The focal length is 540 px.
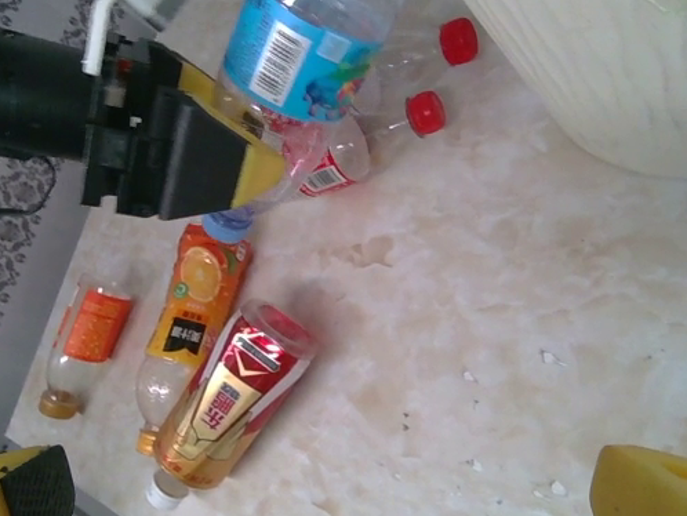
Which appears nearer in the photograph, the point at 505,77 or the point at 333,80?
the point at 333,80

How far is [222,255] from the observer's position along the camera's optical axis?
1.553 feet

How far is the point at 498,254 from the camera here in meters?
0.367

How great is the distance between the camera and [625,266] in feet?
1.037

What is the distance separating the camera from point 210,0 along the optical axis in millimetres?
763

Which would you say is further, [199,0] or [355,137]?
[199,0]

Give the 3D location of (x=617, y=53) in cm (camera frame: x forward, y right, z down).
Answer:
(22.0, 10.9, -8.2)

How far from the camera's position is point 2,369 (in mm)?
739

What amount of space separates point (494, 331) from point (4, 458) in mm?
306

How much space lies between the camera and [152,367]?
1.485ft

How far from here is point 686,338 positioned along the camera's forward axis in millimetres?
286

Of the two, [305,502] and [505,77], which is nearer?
[305,502]

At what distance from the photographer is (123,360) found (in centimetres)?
58.5

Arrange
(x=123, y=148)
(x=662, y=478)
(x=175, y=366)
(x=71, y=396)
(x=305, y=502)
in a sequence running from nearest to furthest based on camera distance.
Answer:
(x=662, y=478), (x=123, y=148), (x=305, y=502), (x=175, y=366), (x=71, y=396)

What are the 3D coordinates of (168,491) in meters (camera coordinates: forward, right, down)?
(0.415, -0.137, 0.183)

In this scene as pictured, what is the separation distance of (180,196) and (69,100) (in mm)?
68

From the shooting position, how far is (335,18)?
0.816 feet

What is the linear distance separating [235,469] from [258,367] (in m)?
0.118

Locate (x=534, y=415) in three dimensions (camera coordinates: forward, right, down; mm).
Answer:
(317, 111, 92)

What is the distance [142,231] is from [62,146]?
1.347ft

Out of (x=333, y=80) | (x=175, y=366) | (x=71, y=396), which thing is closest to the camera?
(x=333, y=80)

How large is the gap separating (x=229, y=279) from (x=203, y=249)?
3.6 cm

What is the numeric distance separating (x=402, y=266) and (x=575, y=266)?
0.124 meters
